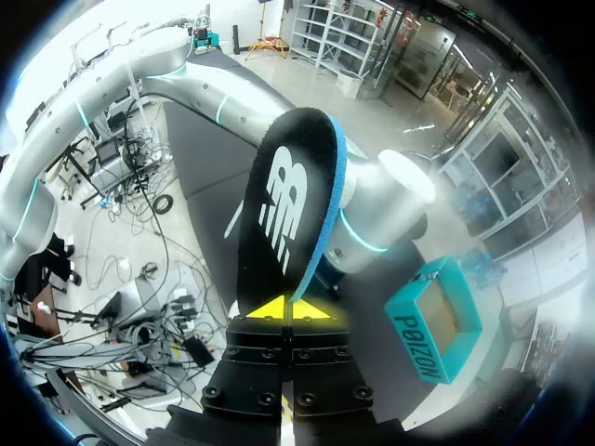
Q: which one is more distant the spot at pixel x=398, y=223 or the spot at pixel x=138, y=291
A: the spot at pixel x=138, y=291
B: the spot at pixel x=398, y=223
A: A
Q: I'd like to know how much farther the spot at pixel x=138, y=149 is than the spot at pixel x=142, y=271 from where the camera is. Answer in feet. No need to be exact.
A: 1 foot
Q: The spot at pixel x=452, y=182 further away than the spot at pixel x=345, y=101?
A: Yes
B: No
A: B
Q: What's the camera's distance to the spot at pixel x=456, y=187?
A: 46 feet
B: 7 feet
C: 13 feet
D: 24 feet
A: B
Q: Please estimate how far the spot at pixel x=138, y=291 lies from the spot at pixel x=456, y=187.
A: 64 feet
B: 37 feet
C: 21 feet
D: 12 feet
A: D
Q: The spot at pixel x=138, y=149 from the spot at pixel x=345, y=101, distance?
A: 6 feet
B: 26 feet
C: 16 feet
D: 10 feet
A: D
